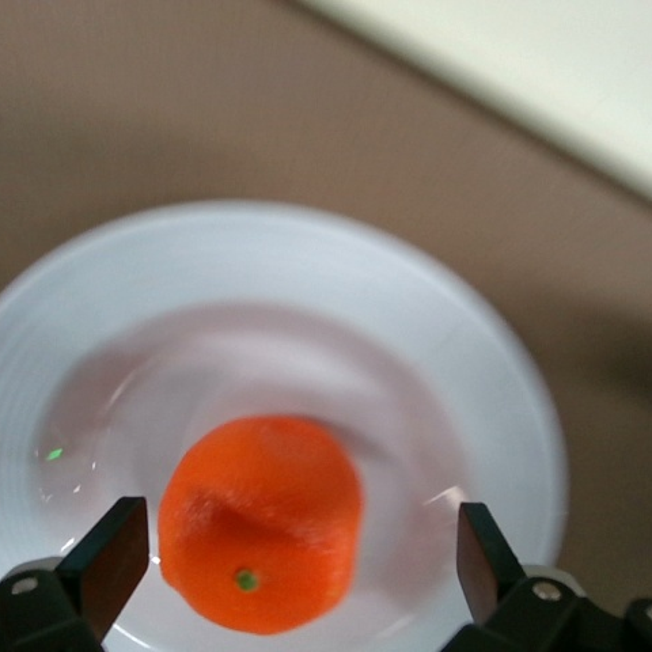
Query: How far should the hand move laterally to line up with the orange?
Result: 1.3 cm to the left, approximately.
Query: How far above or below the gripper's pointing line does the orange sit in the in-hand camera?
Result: That's 0.5 cm up, gripper frame.
